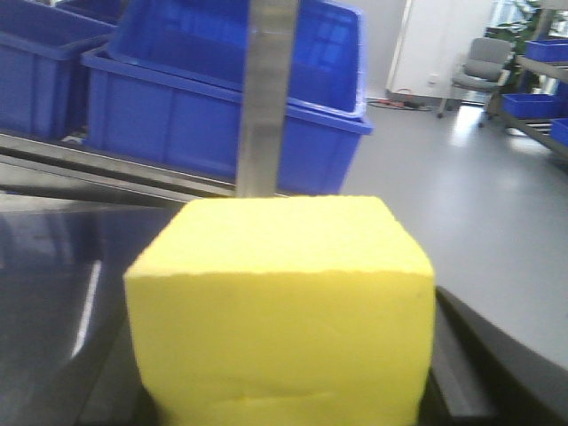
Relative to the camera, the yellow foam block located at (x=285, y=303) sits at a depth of 0.075 meters.
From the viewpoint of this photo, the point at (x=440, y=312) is 0.102 meters away.
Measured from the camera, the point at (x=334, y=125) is 0.687 meters away.
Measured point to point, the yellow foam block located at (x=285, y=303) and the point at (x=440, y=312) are 0.046 meters apart.
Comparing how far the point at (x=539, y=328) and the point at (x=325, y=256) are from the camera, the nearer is the point at (x=325, y=256).
